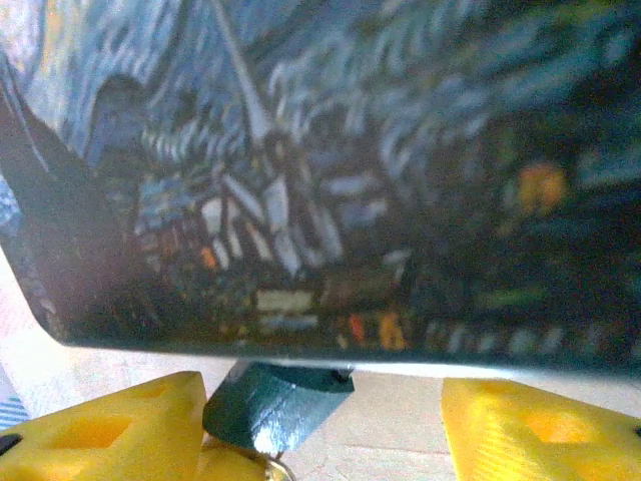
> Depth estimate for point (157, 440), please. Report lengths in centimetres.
7.0 cm.
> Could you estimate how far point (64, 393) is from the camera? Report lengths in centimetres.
40.2 cm.
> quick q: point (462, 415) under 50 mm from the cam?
Nope.
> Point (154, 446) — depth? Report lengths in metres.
0.069 m.
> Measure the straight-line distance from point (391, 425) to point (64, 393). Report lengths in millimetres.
397 mm.
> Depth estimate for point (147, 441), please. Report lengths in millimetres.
66 mm.
